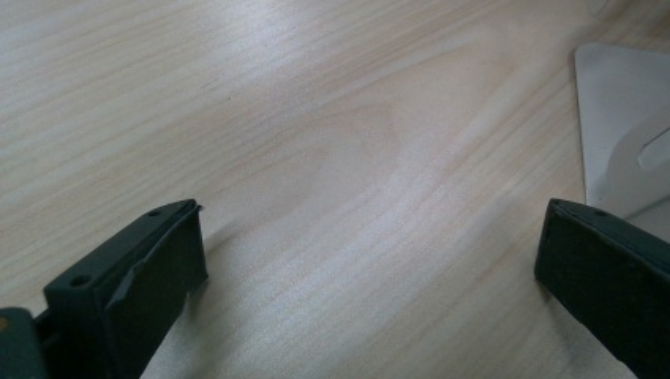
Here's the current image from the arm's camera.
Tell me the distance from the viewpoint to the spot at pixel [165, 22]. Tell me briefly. It's about 14.8 cm away.
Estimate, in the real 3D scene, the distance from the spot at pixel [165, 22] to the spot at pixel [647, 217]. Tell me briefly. Roughly 18.1 cm in a straight line.
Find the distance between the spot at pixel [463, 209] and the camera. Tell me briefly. Maybe 10.9 cm.
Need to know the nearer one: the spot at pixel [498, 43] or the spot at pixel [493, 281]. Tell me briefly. The spot at pixel [493, 281] is closest.
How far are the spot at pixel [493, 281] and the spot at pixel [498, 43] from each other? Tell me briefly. Best guess: 10.1 cm.
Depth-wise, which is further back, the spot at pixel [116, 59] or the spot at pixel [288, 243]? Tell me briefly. The farther one is the spot at pixel [116, 59].
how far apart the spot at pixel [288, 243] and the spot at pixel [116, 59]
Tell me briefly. Around 10.8 cm.
